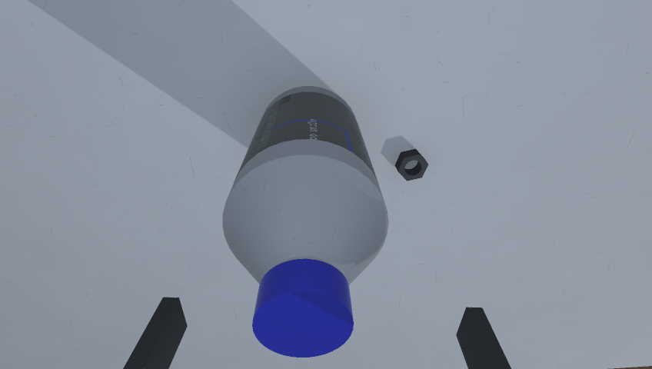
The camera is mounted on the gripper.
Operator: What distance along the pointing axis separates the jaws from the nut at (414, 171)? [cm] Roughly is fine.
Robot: 13
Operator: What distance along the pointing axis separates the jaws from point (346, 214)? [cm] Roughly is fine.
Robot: 1
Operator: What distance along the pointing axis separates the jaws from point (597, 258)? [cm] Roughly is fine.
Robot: 14
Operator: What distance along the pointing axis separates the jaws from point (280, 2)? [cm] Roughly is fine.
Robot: 13
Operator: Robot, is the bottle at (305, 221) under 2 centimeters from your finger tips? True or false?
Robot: False
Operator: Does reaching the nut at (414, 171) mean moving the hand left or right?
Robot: right
